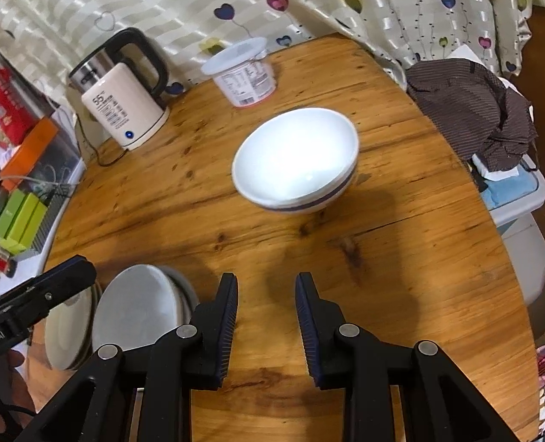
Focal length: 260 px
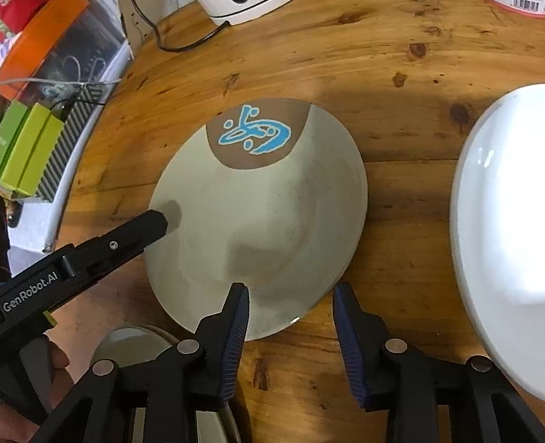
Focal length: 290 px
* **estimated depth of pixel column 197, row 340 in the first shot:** 2.9 inches
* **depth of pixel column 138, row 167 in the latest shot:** 10.3 inches
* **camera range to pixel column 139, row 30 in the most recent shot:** 15.7 inches
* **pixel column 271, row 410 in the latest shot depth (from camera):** 5.3 inches
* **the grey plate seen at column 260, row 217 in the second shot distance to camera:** 6.6 inches
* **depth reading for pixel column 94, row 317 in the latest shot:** 9.0 inches
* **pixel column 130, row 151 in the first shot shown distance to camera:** 20.6 inches
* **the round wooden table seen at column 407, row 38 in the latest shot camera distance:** 6.7 inches
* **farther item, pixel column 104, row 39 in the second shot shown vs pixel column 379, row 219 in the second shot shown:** pixel column 104, row 39 in the second shot shown
